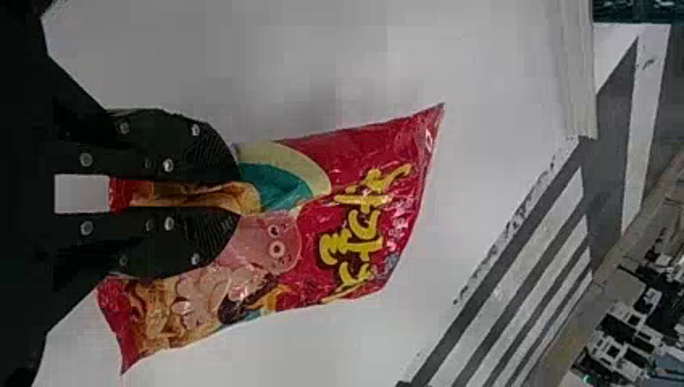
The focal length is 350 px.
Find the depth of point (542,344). About 497.9 cm
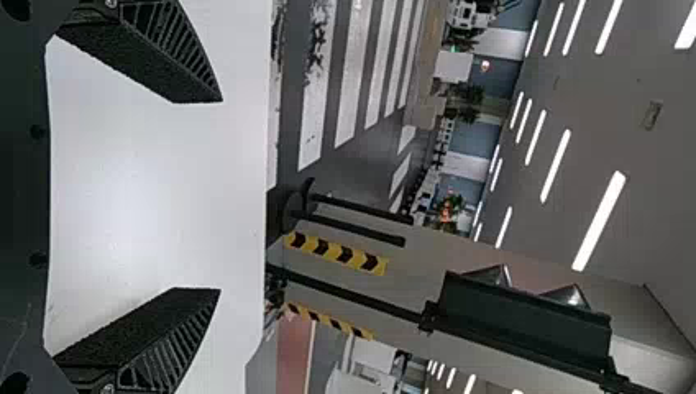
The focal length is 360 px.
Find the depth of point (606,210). About 363.4 cm
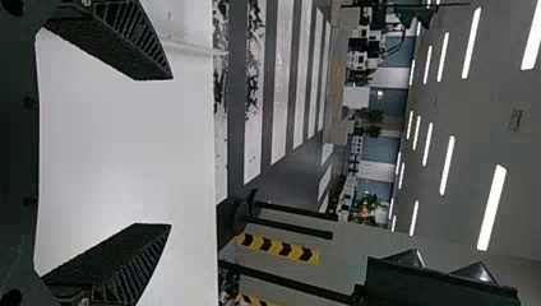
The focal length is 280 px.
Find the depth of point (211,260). About 71.2 cm
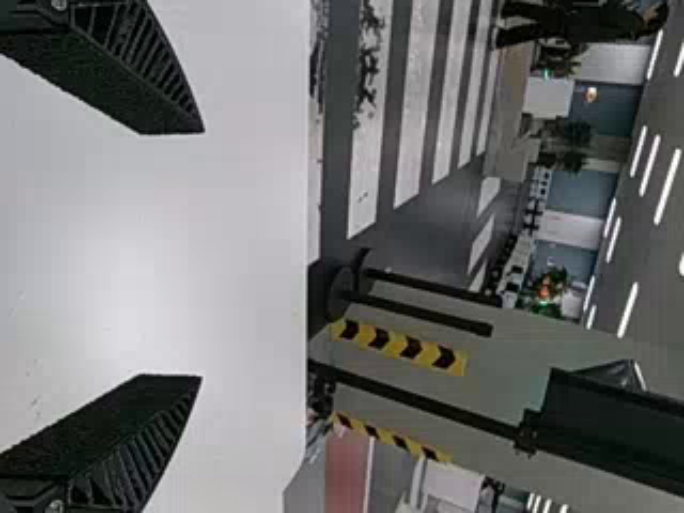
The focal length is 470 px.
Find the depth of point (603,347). About 263.8 cm
